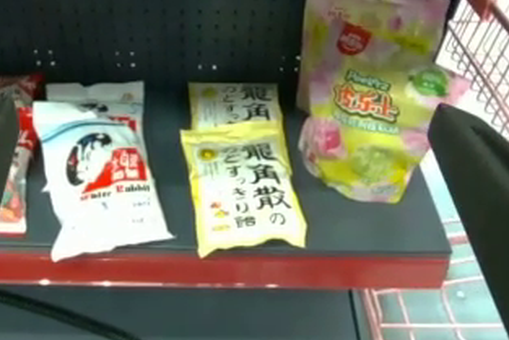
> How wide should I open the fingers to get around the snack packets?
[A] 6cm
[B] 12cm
[B]
